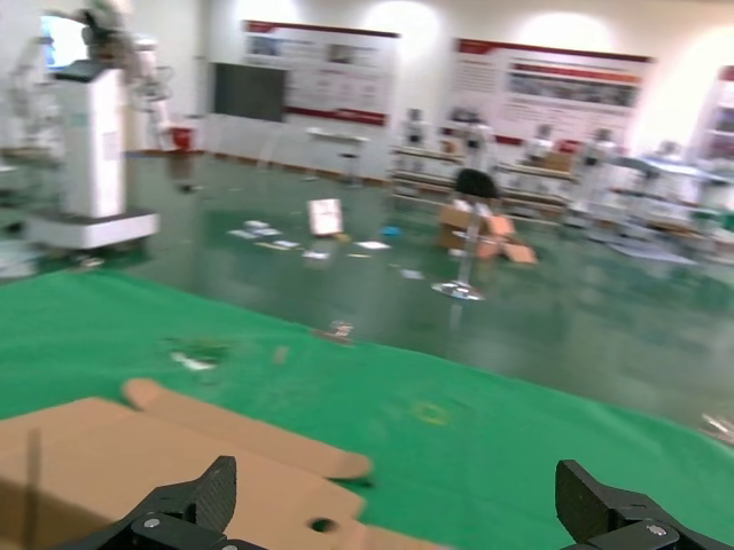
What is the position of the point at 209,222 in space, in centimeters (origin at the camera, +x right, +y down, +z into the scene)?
(-139.2, -48.0, 389.9)

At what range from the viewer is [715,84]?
14.460ft

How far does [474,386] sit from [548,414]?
108mm

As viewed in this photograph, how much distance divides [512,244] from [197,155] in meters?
4.320

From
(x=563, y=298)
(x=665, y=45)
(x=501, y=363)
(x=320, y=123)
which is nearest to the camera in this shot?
(x=501, y=363)

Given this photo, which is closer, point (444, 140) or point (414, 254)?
point (414, 254)

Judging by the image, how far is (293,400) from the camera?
22.54 inches

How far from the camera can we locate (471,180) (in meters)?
2.691

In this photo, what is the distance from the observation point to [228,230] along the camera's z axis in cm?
376.6

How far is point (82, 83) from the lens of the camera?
2.475 meters

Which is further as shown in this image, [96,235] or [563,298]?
[563,298]

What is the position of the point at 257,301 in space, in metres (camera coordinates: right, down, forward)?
(-0.647, 0.139, 2.600)

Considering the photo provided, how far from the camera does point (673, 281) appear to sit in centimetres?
401.2

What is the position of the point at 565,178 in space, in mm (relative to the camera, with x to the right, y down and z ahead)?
(2168, -1103, 4935)

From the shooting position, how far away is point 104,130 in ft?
8.674

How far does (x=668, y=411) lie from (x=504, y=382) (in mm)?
1902

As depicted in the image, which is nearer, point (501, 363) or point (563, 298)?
point (501, 363)

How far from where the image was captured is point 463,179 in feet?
8.883

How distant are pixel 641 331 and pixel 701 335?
0.482 meters

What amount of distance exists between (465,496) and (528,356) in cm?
211.8

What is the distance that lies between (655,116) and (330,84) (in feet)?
11.698

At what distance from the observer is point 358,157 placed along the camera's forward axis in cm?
551.5

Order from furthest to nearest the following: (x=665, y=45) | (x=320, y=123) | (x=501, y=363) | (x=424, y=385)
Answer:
(x=320, y=123)
(x=665, y=45)
(x=501, y=363)
(x=424, y=385)
